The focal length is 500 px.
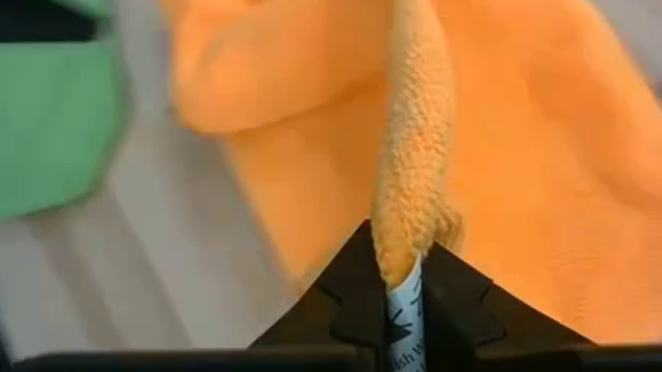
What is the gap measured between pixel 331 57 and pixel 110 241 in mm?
196

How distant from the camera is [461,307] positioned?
0.225 feet

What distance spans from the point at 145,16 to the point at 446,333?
0.942 feet

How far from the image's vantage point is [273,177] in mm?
252

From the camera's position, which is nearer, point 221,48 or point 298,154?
point 221,48

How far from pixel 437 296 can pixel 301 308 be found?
2.0 centimetres

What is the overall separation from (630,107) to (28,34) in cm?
21.2

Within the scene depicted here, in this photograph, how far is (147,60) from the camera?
297 millimetres

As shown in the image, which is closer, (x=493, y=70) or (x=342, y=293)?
(x=342, y=293)

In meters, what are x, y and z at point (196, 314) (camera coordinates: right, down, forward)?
(-0.076, 0.072, 0.286)

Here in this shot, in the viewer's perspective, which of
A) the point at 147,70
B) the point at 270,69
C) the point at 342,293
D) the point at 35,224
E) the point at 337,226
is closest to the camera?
the point at 342,293

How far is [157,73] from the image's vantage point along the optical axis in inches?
11.56

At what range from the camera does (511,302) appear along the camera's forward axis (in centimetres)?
6.9

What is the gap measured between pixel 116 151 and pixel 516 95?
23.4 centimetres

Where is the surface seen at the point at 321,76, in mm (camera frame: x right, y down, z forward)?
(-4, -46, 207)

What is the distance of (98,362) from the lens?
0.114ft

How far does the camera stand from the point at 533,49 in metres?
0.205

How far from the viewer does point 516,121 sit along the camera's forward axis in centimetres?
21.2

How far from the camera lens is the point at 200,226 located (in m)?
0.283

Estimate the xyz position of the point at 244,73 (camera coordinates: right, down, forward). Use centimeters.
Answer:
(-3.6, -4.7, 20.7)

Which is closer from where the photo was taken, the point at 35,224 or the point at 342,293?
the point at 342,293

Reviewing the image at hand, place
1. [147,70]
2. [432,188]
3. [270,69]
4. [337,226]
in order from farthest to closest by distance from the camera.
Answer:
[147,70]
[337,226]
[270,69]
[432,188]

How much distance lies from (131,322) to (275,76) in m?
0.188
